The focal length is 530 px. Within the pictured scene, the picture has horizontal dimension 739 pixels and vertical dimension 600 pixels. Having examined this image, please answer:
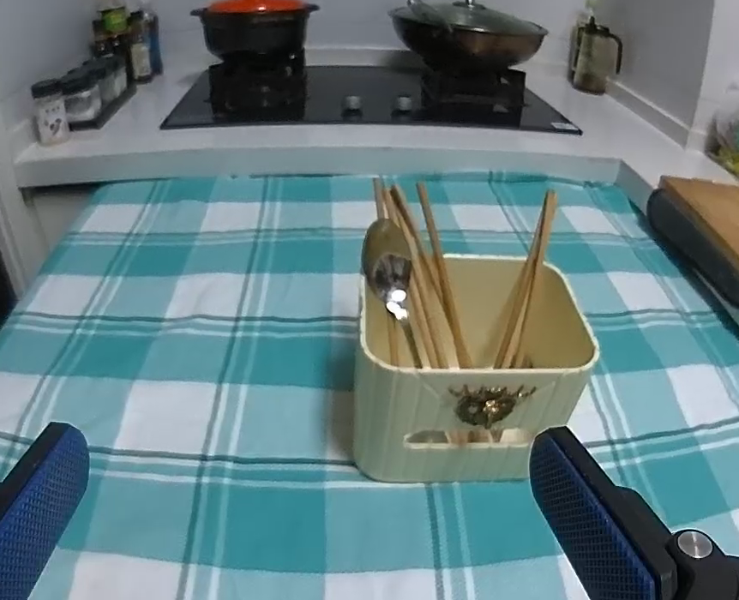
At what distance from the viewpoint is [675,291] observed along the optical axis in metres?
0.604

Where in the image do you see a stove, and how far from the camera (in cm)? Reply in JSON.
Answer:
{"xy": [371, 98], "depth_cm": 94.9}

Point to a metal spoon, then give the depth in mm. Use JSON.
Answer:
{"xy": [388, 265], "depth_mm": 376}

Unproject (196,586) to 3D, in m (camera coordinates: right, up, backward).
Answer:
(-0.109, -0.193, -0.302)

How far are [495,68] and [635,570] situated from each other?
1.001m

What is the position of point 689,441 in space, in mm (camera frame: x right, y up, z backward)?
(302, -133, -417)

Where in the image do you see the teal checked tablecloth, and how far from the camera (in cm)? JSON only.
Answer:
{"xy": [225, 363], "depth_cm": 47.2}

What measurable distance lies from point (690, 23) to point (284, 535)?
1.096 m

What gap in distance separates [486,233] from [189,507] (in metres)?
0.496

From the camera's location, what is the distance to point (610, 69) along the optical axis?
3.642ft

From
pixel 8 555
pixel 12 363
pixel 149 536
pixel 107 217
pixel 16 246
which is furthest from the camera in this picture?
pixel 16 246

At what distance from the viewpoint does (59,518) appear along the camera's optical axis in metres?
0.090

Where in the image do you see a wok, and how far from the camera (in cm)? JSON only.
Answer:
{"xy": [470, 33], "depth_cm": 83.3}

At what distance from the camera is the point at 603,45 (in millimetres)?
1081

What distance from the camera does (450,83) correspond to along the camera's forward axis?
0.963 m

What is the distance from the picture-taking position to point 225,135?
78.5 centimetres

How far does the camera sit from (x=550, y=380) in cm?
31.9

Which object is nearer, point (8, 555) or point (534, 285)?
point (8, 555)

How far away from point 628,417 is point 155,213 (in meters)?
0.632

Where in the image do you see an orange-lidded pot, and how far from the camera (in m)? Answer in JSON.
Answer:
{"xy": [255, 21], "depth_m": 0.836}

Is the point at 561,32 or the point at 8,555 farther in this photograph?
the point at 561,32

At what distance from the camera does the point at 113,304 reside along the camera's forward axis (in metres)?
0.527

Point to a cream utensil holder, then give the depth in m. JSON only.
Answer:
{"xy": [474, 389], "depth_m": 0.320}
